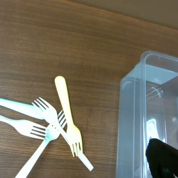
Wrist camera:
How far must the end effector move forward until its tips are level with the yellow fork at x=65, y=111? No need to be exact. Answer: 19 cm.
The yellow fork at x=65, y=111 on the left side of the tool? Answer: Yes.
